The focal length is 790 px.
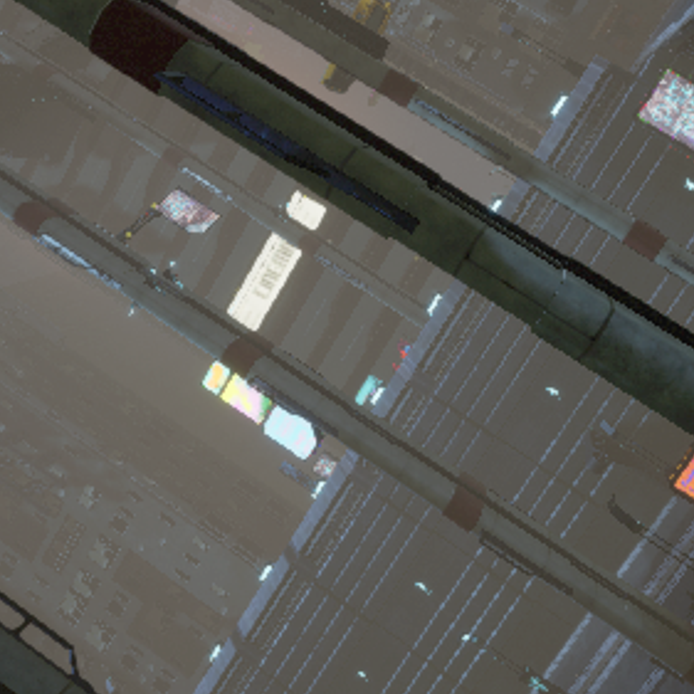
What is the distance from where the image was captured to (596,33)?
44148mm

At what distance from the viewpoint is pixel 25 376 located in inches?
2738

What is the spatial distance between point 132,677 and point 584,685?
41522 millimetres

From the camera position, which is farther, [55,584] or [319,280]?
[55,584]

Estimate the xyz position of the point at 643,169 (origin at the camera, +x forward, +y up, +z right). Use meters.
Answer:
(34.20, 8.13, 13.59)

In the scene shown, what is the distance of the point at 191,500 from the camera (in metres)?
65.2

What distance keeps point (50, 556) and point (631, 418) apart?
4863cm

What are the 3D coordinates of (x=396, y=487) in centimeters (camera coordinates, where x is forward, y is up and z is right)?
(4178, -668, 270)

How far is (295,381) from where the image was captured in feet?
91.9

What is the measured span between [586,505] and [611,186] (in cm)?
1538

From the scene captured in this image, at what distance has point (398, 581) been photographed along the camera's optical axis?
43027 mm

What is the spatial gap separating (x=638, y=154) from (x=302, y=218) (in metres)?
23.1

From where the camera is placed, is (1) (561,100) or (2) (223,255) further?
(2) (223,255)

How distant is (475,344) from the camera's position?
3858 centimetres

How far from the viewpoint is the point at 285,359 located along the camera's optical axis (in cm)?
2905

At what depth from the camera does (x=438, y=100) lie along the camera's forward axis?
23.8m

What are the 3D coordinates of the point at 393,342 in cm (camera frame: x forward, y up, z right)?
(5195, 65, 323)

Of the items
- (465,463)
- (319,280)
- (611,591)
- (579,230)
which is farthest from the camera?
(319,280)

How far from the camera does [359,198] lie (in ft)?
30.0

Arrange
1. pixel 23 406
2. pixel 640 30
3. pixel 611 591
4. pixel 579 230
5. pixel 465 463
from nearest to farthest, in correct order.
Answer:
pixel 611 591 < pixel 579 230 < pixel 465 463 < pixel 640 30 < pixel 23 406

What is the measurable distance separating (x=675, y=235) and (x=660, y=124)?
16.9 ft

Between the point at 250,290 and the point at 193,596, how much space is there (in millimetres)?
28272

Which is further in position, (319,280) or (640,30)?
(319,280)
